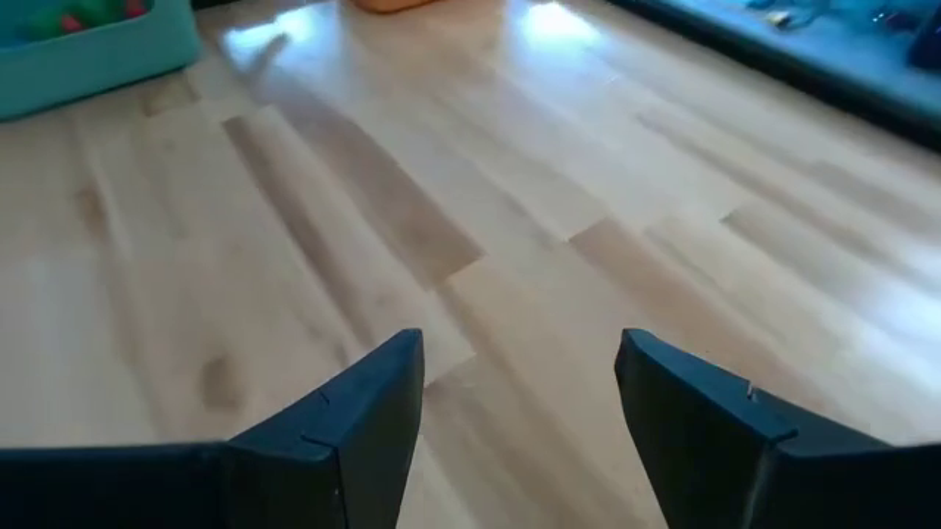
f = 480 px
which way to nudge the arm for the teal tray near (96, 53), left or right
left
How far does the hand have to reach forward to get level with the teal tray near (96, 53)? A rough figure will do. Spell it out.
thirty centimetres
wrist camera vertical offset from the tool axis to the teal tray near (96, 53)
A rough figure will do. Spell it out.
up by eight centimetres
